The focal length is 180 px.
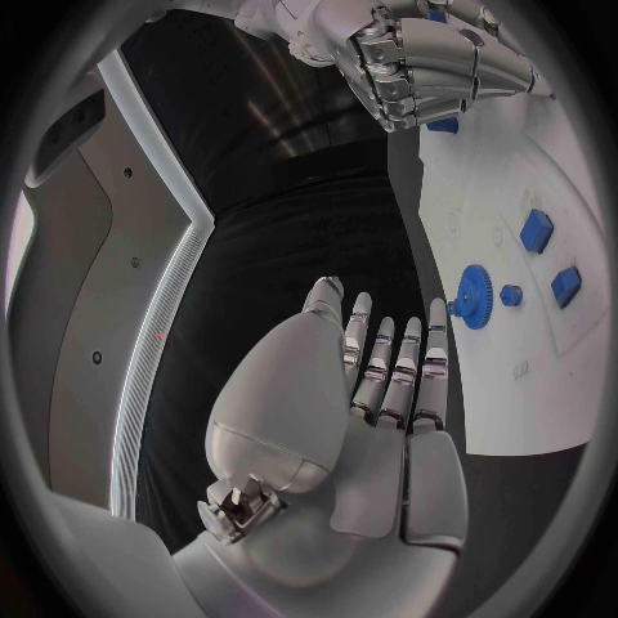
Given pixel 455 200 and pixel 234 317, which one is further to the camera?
pixel 234 317

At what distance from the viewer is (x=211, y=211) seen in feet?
5.146

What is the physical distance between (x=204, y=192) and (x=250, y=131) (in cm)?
77.4

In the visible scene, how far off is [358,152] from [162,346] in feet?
6.275

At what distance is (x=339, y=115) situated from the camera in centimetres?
79.8

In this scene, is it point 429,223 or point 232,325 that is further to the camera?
point 232,325

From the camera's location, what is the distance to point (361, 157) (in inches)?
38.86

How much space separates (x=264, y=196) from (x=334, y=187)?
2.073 feet

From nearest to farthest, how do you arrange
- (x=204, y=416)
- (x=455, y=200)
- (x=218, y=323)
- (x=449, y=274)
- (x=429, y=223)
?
1. (x=455, y=200)
2. (x=449, y=274)
3. (x=429, y=223)
4. (x=204, y=416)
5. (x=218, y=323)

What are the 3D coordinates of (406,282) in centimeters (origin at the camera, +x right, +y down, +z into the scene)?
(41.5, -9.8, 69.4)

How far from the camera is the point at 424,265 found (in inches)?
11.93

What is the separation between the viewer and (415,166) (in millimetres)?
259

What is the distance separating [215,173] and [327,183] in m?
0.968

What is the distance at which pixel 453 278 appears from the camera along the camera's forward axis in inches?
7.21

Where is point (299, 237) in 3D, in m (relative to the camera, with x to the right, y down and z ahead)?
(-0.070, -0.356, 1.030)

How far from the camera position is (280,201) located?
1.286 m

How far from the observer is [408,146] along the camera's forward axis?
264mm

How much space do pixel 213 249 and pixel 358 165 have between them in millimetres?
1321

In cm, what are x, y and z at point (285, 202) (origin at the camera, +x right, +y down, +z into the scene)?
(-19.8, -66.8, 125.3)

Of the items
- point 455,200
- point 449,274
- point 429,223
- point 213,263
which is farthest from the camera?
point 213,263

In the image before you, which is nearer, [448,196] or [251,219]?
[448,196]

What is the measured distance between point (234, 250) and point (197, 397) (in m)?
0.871

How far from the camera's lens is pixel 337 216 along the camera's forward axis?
0.990 metres
